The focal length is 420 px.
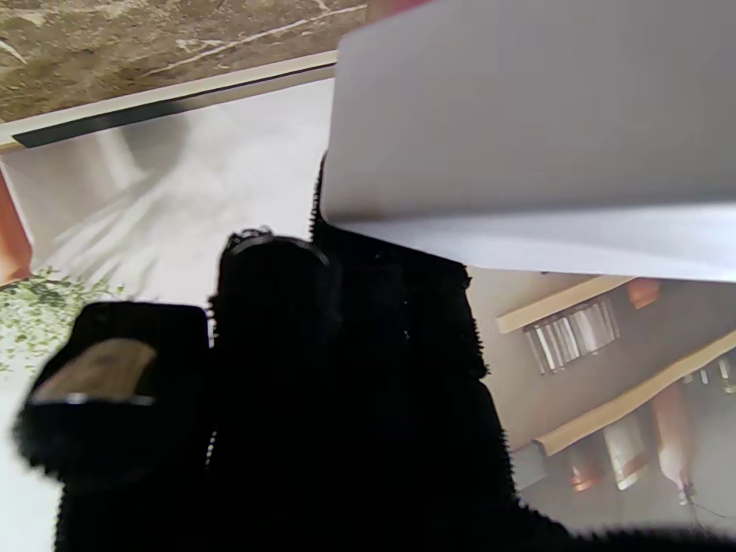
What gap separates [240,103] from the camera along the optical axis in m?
0.574

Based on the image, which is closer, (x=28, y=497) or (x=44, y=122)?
(x=44, y=122)

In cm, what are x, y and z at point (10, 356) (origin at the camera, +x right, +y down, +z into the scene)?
(-44.1, 10.0, 50.5)

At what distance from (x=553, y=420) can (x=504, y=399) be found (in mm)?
101

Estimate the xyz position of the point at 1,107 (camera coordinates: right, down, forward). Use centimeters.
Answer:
(-35.8, -16.5, 39.8)

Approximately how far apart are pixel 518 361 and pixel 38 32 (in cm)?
69.9

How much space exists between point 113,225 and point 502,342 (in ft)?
1.931

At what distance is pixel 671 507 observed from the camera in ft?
2.564

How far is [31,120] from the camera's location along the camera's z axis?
1.465 ft

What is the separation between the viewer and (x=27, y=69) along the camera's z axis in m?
0.351

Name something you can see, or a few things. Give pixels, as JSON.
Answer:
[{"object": "container", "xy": [576, 139]}]

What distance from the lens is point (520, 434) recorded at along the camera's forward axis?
2.217 ft

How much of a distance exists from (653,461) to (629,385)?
0.156m

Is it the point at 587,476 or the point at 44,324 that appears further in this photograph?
the point at 587,476

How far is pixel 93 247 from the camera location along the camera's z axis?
528mm

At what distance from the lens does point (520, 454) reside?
67.2cm

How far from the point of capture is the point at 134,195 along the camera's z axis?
0.540 m
